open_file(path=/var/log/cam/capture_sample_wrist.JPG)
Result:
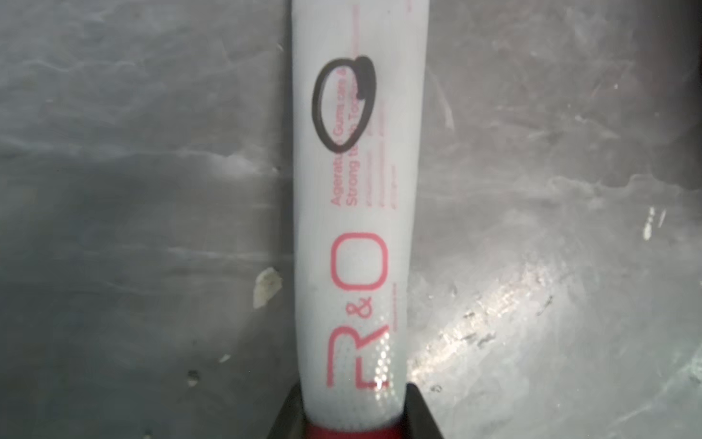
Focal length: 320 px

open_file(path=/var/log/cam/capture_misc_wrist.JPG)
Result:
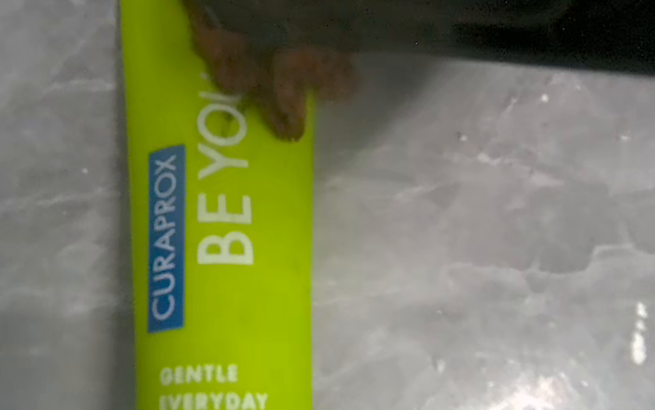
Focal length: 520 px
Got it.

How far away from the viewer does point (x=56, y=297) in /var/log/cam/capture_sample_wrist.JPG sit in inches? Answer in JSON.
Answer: {"estimate_in": 4.3}
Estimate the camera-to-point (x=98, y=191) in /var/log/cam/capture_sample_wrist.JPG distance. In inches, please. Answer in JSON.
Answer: {"estimate_in": 4.4}
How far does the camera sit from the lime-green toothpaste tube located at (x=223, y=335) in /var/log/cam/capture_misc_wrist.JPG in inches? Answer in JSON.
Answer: {"estimate_in": 3.3}
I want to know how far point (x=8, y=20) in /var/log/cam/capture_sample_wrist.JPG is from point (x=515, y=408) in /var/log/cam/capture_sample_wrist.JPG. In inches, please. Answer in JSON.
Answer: {"estimate_in": 8.6}
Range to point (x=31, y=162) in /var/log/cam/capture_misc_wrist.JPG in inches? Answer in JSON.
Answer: {"estimate_in": 4.1}
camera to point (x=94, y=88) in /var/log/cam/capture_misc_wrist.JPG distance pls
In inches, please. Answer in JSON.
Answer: {"estimate_in": 4.4}
